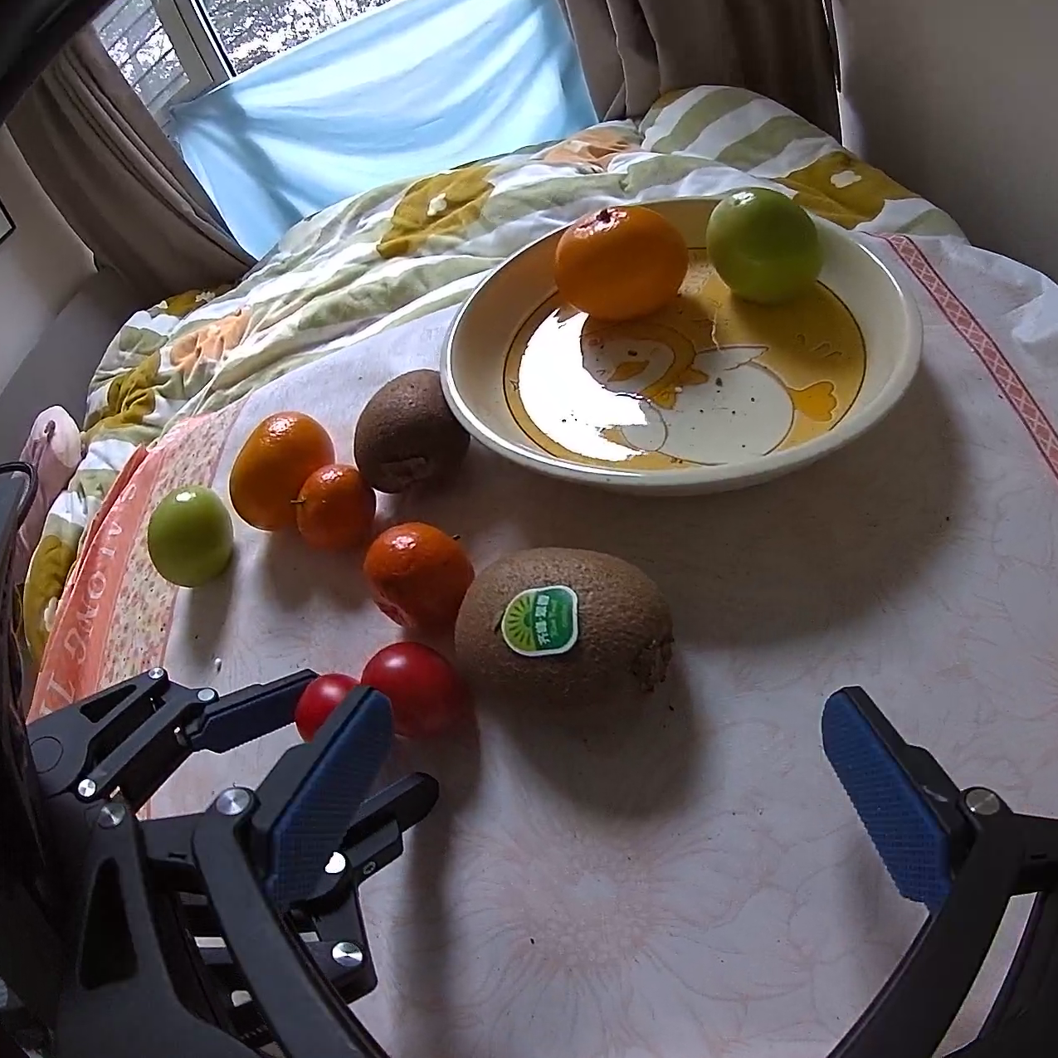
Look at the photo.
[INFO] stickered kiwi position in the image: 564,625
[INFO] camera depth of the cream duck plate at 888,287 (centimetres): 17
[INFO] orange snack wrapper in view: nope
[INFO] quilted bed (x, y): 407,229
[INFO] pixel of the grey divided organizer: no grey divided organizer in view
